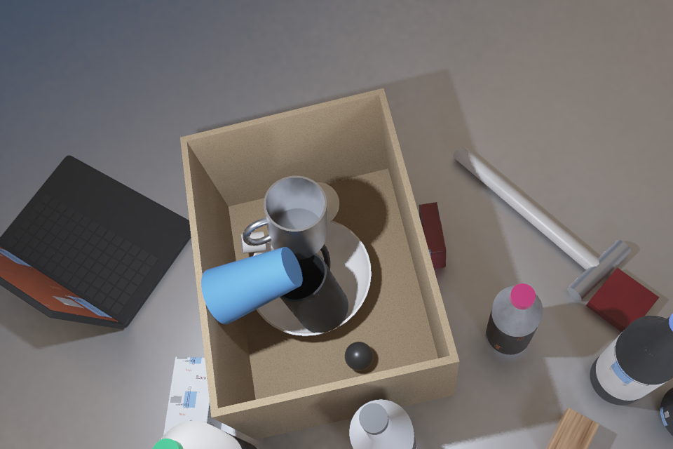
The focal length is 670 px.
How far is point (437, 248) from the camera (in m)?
1.006
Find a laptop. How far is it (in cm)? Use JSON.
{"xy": [89, 248], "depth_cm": 115.2}
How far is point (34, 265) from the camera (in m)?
1.153
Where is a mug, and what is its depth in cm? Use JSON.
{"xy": [323, 301], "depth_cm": 93.2}
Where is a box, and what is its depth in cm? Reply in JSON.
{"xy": [622, 300], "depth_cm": 98.9}
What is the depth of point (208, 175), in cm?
105.7
